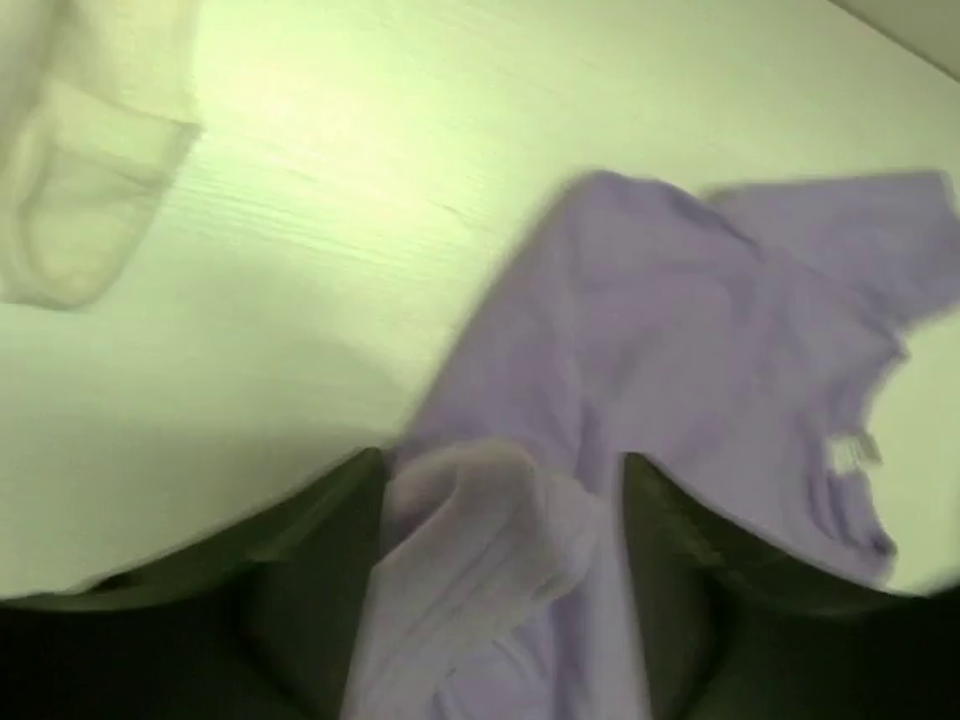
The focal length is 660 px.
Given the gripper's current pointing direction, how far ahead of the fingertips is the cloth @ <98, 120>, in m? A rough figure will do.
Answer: roughly 0.17 m
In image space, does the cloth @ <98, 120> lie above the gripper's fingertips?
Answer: yes
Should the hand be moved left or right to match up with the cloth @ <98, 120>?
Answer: left
